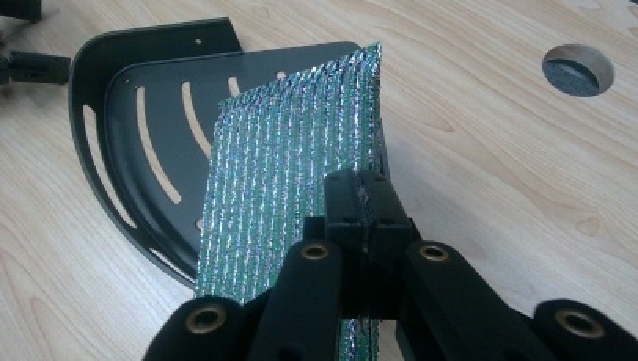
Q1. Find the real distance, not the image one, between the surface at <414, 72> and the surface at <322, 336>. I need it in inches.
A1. Roughly 10 in in a straight line.

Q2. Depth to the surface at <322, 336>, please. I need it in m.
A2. Roughly 0.05 m.

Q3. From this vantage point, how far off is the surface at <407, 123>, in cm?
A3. Its depth is about 26 cm.

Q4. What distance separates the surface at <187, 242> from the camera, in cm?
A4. Around 24 cm.

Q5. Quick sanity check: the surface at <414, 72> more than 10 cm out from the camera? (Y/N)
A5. Y

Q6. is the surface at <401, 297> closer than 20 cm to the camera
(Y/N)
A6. Y

